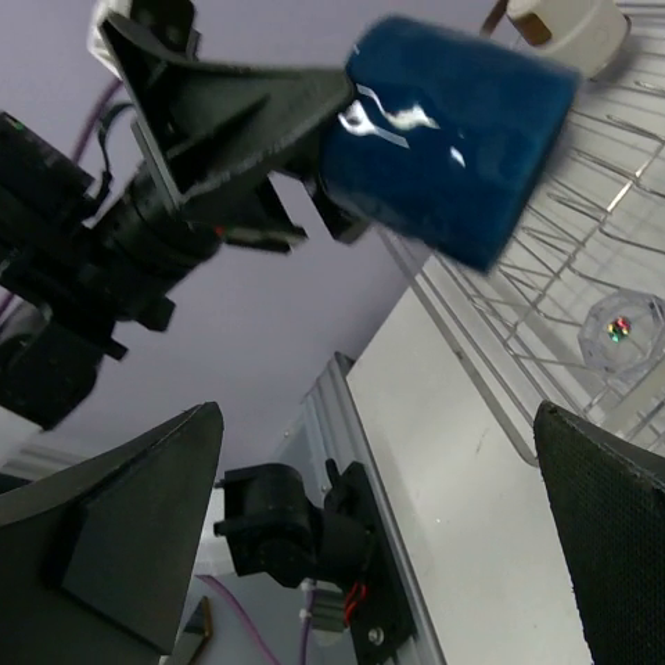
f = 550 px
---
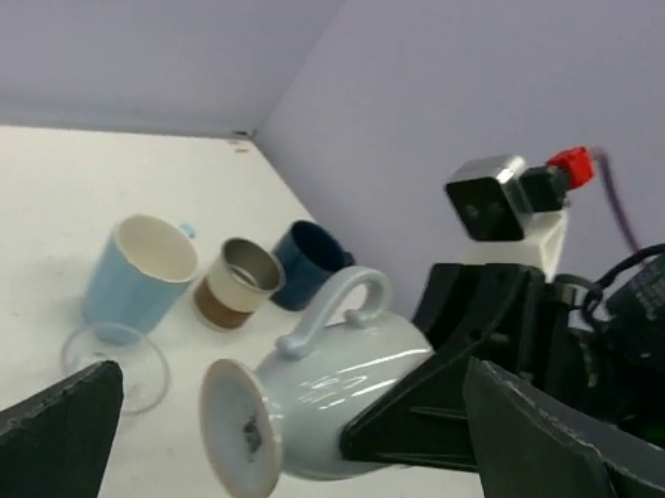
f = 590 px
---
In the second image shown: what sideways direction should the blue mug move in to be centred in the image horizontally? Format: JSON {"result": "right"}
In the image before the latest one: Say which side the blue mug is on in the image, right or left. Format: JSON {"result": "right"}
